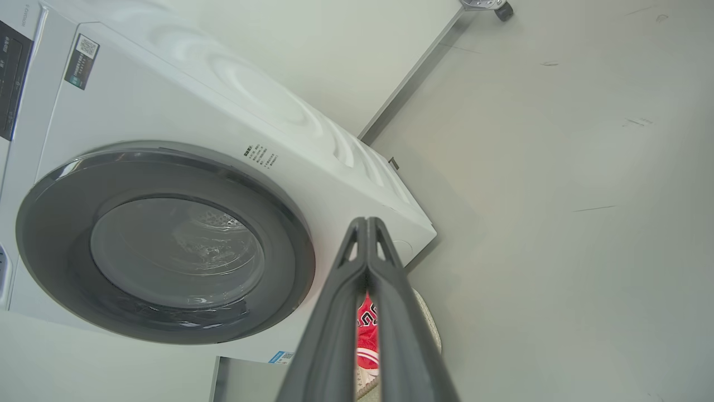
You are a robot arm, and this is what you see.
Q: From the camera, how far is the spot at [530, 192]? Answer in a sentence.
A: From the lens, the spot at [530, 192] is about 53.2 cm away.
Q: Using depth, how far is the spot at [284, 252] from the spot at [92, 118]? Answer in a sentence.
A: The segment joining the spot at [284, 252] and the spot at [92, 118] has a length of 33.7 cm.
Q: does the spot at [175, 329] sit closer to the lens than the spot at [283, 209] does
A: no
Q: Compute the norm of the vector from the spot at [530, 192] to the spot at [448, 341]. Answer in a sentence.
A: distance from the spot at [530, 192] to the spot at [448, 341] is roughly 33.8 cm
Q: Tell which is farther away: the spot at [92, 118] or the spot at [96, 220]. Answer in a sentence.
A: Between the spot at [92, 118] and the spot at [96, 220], the object deeper in the scene is the spot at [96, 220].
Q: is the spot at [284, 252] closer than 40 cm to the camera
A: no
